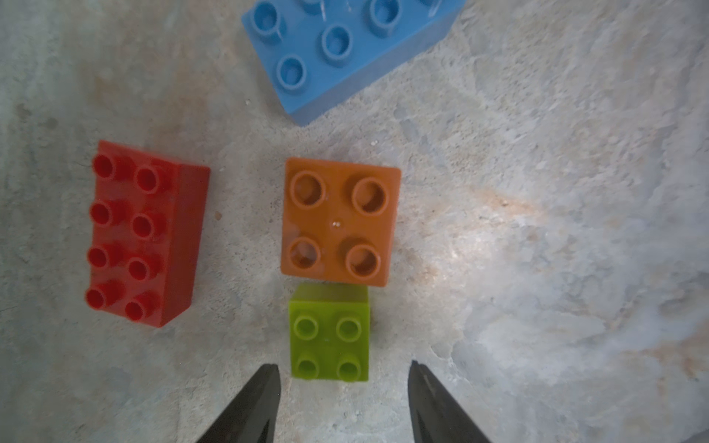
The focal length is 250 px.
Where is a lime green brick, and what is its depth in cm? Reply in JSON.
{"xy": [329, 333], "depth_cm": 9.1}
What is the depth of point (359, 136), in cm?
9.6
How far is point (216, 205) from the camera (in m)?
0.105
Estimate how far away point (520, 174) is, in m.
0.095
